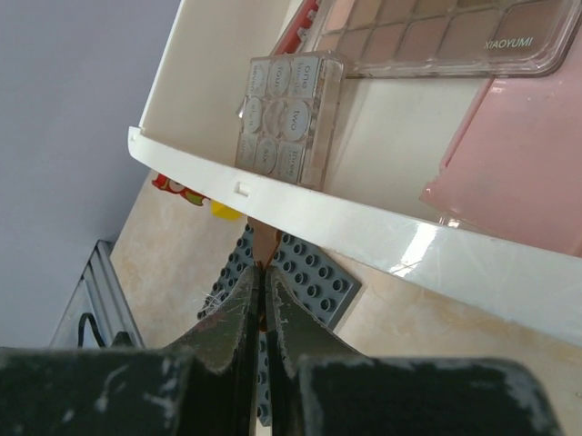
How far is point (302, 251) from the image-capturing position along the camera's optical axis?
11.71 inches

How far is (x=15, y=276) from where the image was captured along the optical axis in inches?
22.97

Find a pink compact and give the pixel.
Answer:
(544, 163)

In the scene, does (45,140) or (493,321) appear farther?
(45,140)

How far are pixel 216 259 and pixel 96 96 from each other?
0.326 meters

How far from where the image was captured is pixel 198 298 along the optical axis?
393 millimetres

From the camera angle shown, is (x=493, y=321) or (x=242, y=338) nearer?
(x=242, y=338)

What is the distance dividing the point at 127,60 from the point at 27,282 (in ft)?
1.234

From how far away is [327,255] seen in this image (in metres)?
0.286

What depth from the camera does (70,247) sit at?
613 mm

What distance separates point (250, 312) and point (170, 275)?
37.3 centimetres

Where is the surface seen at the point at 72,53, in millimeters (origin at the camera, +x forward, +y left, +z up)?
(499, 286, 216)

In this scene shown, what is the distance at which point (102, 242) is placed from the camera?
633mm

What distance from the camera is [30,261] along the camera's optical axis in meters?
0.585

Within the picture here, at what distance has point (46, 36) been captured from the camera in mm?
476

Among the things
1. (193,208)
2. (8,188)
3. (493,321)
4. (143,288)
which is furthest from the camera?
(8,188)

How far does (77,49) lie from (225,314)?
1.776 feet

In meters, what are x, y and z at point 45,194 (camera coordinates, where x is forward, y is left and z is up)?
(0.557, 0.359, 0.034)

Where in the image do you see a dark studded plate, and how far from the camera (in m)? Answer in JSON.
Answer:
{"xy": [316, 277], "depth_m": 0.283}
